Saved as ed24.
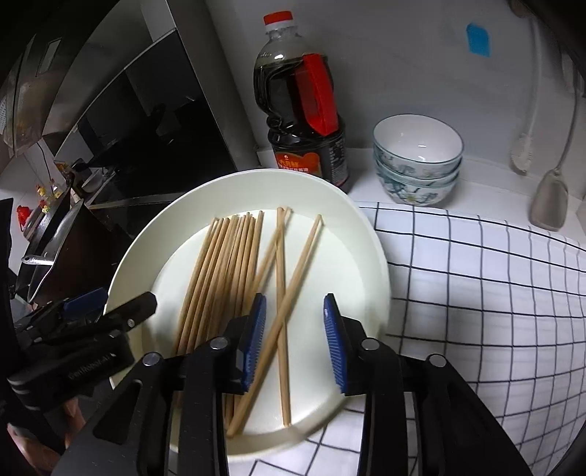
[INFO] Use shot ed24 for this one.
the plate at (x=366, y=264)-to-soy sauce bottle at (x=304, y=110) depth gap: 3.2 cm
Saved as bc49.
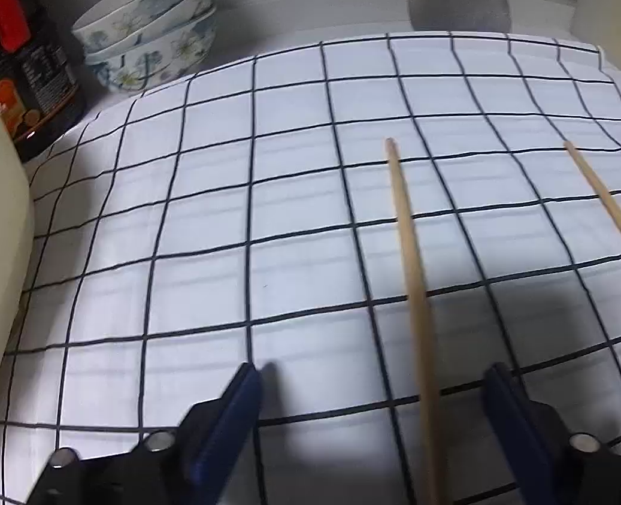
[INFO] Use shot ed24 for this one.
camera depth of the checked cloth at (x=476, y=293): 18.7 cm
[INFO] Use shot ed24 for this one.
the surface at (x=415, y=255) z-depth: 22.7 cm
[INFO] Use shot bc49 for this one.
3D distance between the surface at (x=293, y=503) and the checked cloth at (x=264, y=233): 11.1 cm
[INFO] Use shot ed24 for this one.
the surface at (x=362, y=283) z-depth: 20.2 cm
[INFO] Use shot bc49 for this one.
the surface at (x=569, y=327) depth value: 11.7 cm
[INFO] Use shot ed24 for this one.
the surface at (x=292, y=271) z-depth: 23.1 cm
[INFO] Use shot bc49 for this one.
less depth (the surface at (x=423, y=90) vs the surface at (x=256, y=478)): The surface at (x=256, y=478)
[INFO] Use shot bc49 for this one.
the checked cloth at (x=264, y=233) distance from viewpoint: 16.5 cm
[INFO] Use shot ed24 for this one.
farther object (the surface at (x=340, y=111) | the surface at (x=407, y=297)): The surface at (x=340, y=111)
